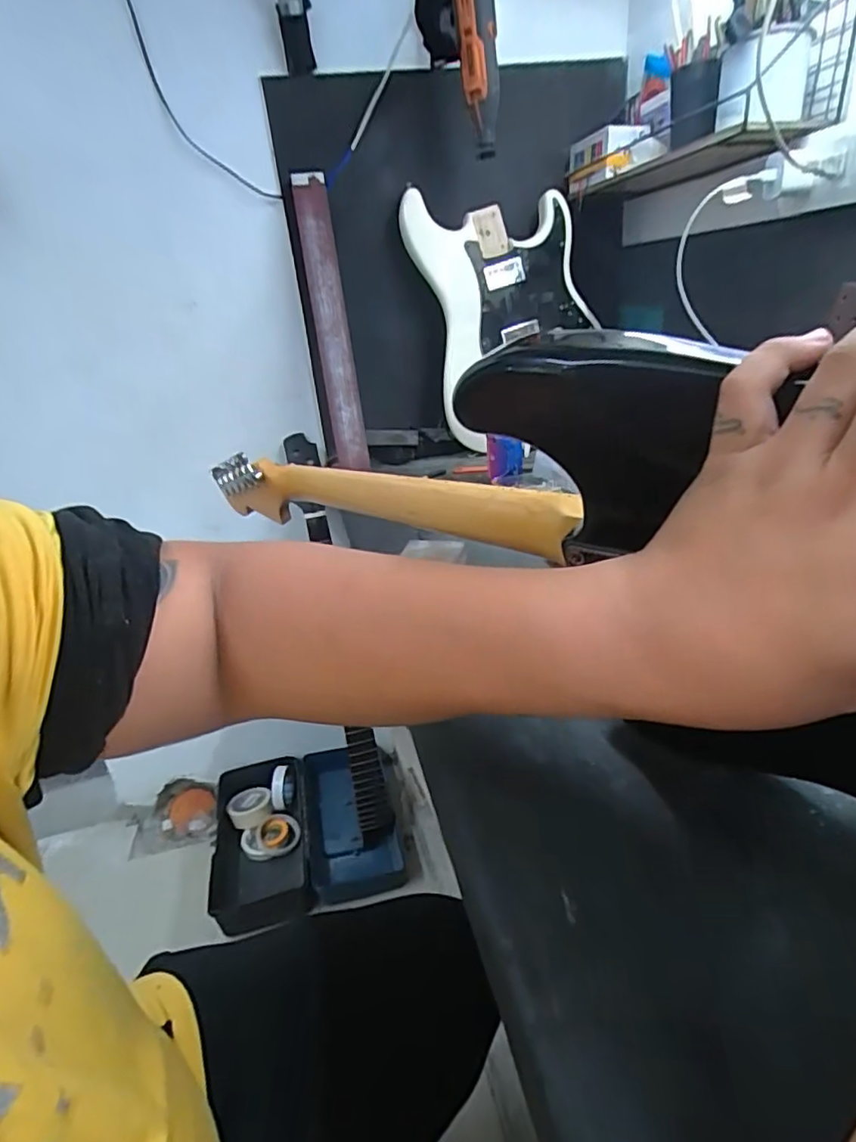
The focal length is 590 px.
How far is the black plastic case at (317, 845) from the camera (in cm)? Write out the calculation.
Endpoints: (208, 891), (402, 833)
Physical span ≈ 44.0 cm
Apparent span = √((402 - 208)² + (891 - 833)²) = 202 px
Distance from the camera = focal length × physical span / apparent span = 590 × 44.0 / 202 = 128.5 cm
